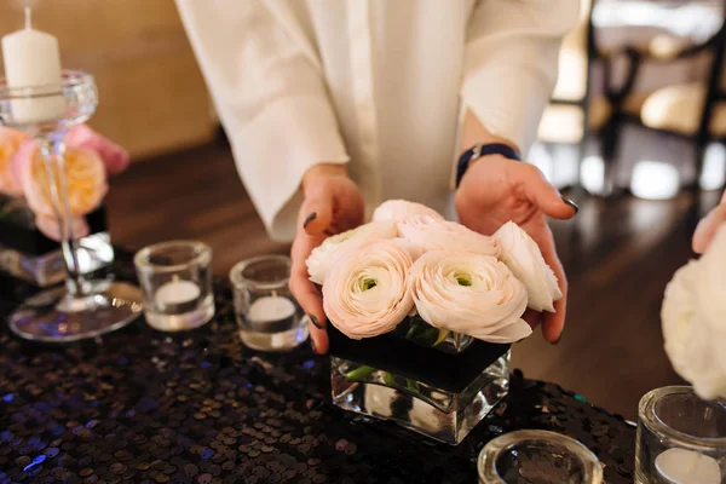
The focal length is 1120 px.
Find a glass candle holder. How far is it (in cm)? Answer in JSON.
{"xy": [266, 304], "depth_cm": 90.0}
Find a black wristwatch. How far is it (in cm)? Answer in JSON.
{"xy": [483, 153], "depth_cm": 90.4}
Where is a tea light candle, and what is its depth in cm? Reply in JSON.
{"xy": [270, 309], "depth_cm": 89.8}
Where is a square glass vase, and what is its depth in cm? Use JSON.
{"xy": [420, 381], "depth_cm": 75.0}
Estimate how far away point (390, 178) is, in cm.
106.6
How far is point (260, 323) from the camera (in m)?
0.894
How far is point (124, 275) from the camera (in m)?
1.061
